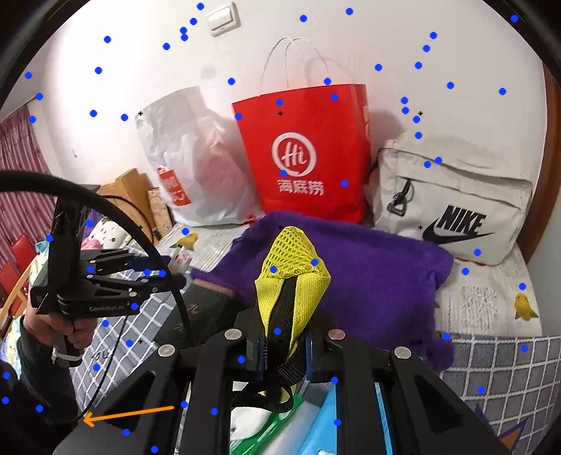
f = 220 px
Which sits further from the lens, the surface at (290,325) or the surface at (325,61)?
the surface at (325,61)
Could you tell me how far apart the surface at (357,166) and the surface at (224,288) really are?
roughly 28.3 centimeters
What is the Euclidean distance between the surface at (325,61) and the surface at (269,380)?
roughly 50.3 centimeters
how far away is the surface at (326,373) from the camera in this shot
roughly 6.5 centimeters
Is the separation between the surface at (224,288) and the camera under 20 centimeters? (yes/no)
no
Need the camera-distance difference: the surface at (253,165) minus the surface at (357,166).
roughly 9.9 centimeters
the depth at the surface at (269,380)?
roughly 8.0 centimeters
